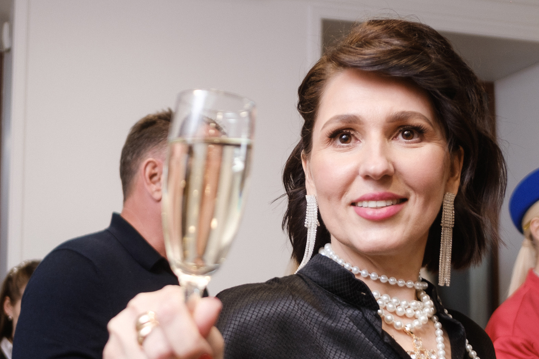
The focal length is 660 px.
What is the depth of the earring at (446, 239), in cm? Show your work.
Endpoints: (449, 192), (443, 286)
Real span ≈ 9.8 cm
Apparent span = √((449 - 443)² + (286 - 192)²) = 94 px
Distance from the camera = focal length · real span / apparent span = 660 · 9.8 / 94 = 68.8 cm
